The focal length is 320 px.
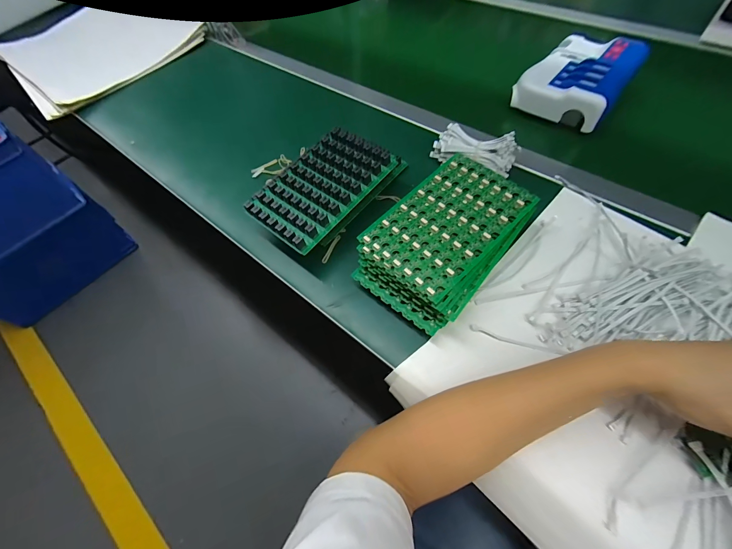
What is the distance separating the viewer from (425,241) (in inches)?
14.17

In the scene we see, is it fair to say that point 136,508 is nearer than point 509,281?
No

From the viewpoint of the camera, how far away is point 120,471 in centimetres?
97.6

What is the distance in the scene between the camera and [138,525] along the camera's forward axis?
90.0cm

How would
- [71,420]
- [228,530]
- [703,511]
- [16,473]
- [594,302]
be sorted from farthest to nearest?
[16,473]
[71,420]
[228,530]
[594,302]
[703,511]

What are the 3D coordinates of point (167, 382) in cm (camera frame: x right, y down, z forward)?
(-71.2, 38.5, 112.8)

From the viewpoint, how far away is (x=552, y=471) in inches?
11.63

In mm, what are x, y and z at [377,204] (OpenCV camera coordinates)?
(18, -104, 471)

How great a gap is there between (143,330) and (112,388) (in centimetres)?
21.8

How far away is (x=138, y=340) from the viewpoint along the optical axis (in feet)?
3.954

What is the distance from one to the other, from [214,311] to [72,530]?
0.945 meters

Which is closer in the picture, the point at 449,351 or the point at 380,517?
the point at 380,517

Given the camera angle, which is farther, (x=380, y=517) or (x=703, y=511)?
(x=703, y=511)

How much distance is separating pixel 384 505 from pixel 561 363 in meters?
0.188

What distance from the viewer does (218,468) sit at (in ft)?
3.283

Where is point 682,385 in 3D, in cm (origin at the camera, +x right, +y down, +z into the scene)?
(23.0, 8.1, 23.0)

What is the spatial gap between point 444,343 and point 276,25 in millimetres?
1073

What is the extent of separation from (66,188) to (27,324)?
554 mm

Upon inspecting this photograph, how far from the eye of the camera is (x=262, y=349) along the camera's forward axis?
1147mm

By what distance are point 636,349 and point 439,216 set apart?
220 millimetres

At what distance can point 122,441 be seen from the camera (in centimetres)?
102.7

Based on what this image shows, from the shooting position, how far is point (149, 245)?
139.5cm

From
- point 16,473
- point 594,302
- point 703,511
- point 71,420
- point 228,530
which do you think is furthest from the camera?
point 16,473
